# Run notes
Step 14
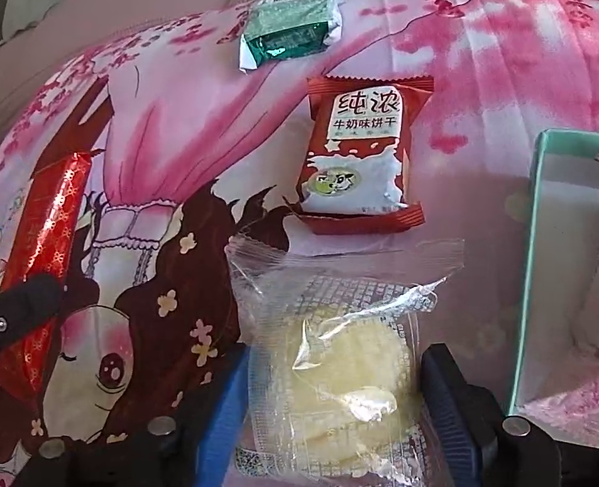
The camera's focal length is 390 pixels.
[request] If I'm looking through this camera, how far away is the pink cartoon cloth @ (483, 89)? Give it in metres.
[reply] 0.170 m, roughly.
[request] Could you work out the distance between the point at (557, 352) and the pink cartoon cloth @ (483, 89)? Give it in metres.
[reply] approx 0.132 m
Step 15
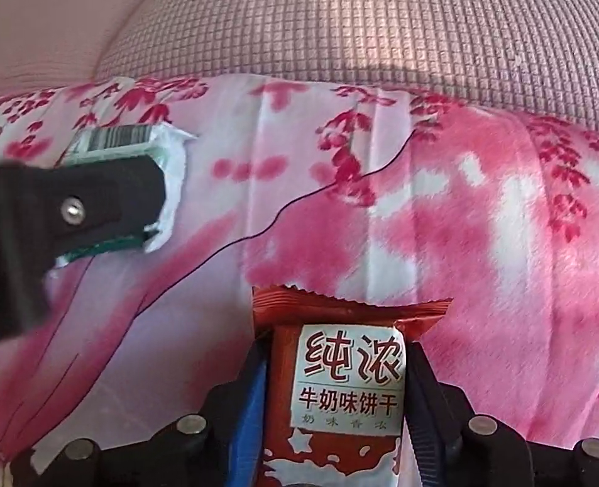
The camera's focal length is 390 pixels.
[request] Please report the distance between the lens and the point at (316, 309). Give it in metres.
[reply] I'd say 0.113 m.
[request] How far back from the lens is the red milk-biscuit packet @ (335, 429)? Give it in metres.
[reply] Approximately 0.096 m.
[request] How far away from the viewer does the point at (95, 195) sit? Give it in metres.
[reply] Roughly 0.075 m.
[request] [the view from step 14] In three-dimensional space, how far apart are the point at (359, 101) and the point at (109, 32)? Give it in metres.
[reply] Approximately 0.466 m.
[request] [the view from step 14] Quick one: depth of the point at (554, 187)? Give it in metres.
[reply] Maybe 0.134 m.
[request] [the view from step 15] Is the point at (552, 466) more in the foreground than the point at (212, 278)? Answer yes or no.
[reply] Yes.
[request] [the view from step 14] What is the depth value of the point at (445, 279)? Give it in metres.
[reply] Looks like 0.138 m.
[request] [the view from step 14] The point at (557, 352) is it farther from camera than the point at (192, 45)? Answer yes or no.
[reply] No.
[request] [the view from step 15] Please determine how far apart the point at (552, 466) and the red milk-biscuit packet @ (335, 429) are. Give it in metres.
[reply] That's roughly 0.057 m.
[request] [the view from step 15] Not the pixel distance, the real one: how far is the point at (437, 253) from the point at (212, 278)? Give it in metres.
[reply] Close to 0.084 m.
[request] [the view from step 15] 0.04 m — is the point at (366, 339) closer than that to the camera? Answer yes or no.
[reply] No.
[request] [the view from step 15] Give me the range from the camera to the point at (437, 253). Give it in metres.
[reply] Somewhere near 0.133 m.
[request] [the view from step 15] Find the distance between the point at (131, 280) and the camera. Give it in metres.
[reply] 0.151 m, roughly.
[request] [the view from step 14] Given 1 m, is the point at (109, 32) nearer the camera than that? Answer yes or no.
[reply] Yes.
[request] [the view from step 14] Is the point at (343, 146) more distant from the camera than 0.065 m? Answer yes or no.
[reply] Yes.
